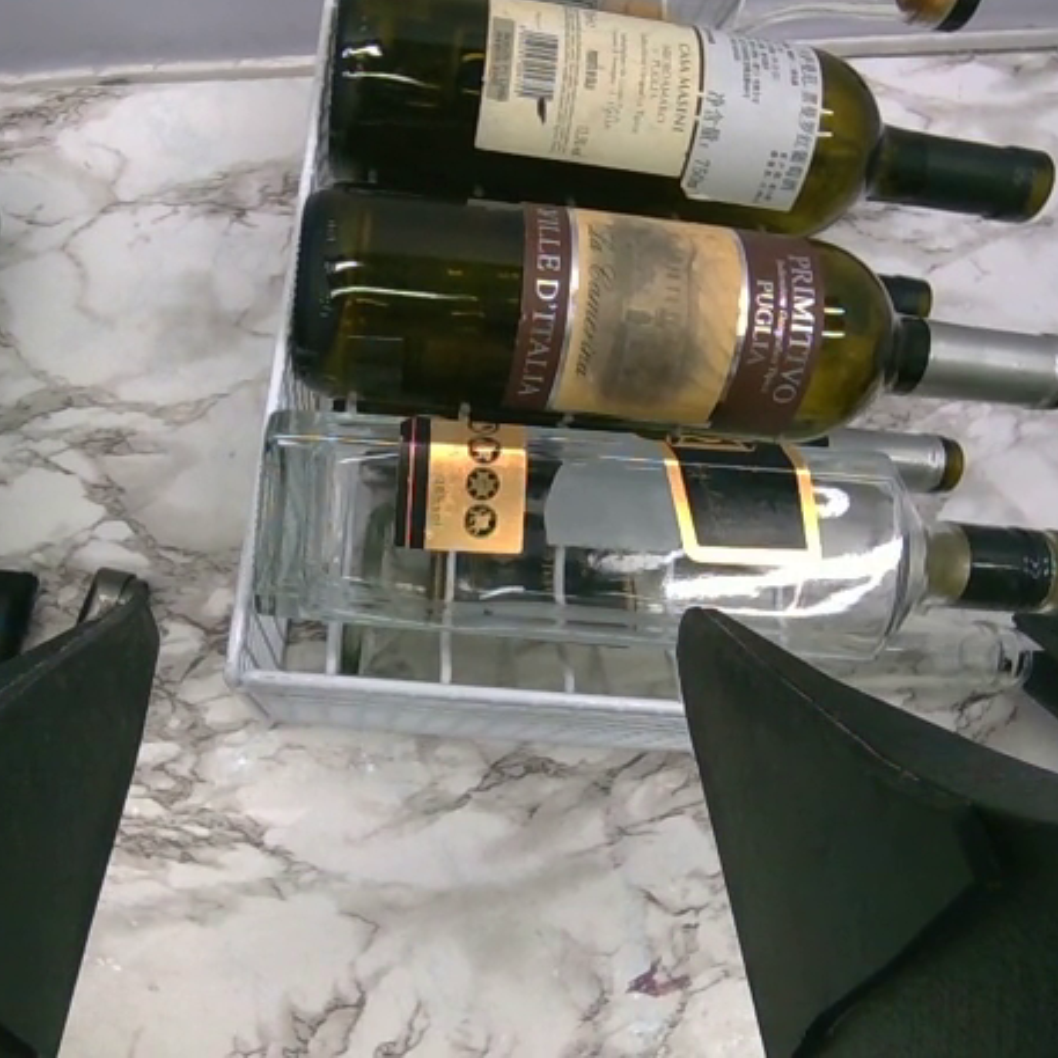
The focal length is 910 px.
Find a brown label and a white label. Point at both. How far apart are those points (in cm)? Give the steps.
Brown label: at (461, 468), depth ≈ 26.0 cm
White label: at (760, 98), depth ≈ 32.5 cm
Difference in the image plane ≈ 17.4 cm
Depth difference = 32.5 − 26.0 = 6.5 cm
Total distance = √(difference in the image plane² + depth difference²) = √(17.4² + 6.5²) = 18.6 cm
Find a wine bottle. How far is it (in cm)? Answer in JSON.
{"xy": [545, 311], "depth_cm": 28.7}
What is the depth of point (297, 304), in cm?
29.3
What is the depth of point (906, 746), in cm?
8.8
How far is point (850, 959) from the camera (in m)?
0.085
